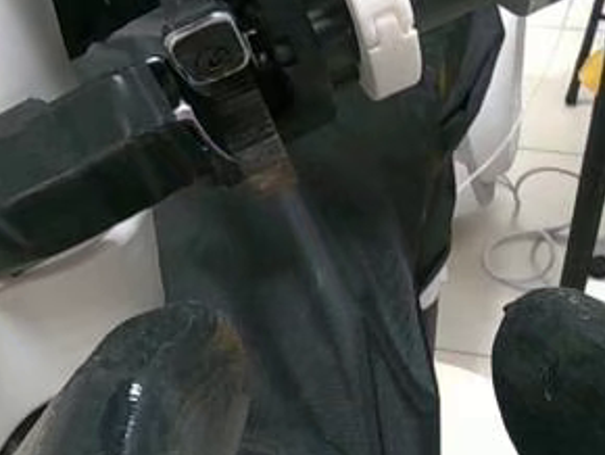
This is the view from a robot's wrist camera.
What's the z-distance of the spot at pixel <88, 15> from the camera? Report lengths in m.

Maybe 0.167 m.

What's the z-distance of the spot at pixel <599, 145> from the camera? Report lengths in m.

Maybe 0.858 m.

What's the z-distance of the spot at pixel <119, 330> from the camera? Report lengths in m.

Maybe 0.090 m.

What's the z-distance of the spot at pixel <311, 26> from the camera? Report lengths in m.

Maybe 0.142 m.

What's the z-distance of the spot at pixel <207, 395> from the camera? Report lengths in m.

Maybe 0.083 m.

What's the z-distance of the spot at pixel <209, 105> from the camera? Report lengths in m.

Maybe 0.137 m.

